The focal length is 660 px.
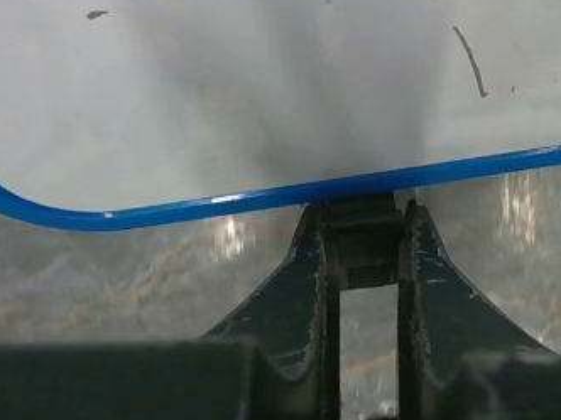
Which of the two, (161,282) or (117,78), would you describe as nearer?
(117,78)

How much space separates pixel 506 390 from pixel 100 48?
11.9cm

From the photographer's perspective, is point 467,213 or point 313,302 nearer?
point 313,302

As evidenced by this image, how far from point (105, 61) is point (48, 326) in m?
0.072

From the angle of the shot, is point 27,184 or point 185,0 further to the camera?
point 27,184

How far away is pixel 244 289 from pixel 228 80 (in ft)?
0.175

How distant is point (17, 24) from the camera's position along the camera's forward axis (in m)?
0.132

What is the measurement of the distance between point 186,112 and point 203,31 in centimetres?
1.8

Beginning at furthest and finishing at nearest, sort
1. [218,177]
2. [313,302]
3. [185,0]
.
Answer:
[218,177], [185,0], [313,302]

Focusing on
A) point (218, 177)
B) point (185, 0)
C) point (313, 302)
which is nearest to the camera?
point (313, 302)

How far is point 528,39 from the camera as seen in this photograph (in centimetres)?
12.7

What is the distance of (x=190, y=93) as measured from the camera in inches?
5.43

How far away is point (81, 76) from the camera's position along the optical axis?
0.451ft

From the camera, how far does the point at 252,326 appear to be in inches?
3.54

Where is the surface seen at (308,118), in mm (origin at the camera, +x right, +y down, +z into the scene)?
(6, -19, 139)

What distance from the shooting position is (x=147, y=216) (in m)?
0.156

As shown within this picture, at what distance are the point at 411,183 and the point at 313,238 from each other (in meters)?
0.033

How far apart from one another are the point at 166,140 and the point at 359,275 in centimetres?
5.0

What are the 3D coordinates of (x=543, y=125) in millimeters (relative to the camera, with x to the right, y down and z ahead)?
(57, -18, 137)

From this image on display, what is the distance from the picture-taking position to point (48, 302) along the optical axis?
17.1 cm

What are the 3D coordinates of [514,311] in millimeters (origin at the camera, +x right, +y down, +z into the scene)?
(58, 25, 161)

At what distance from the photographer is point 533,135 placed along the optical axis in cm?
13.9

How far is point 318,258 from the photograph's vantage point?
0.376 feet
